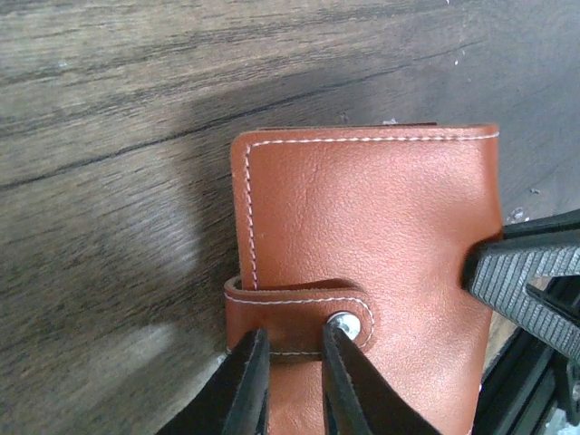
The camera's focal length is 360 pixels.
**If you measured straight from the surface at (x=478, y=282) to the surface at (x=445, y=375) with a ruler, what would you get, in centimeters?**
About 3.2 cm apart.

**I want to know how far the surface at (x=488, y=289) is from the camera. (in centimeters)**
Depth: 10.4 cm.

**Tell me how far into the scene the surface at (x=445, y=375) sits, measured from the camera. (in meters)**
The depth is 0.111 m.

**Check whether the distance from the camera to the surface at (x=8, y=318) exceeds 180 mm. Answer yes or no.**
no

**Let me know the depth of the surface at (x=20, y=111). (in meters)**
About 0.074 m.

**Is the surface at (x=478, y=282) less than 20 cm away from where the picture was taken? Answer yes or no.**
yes

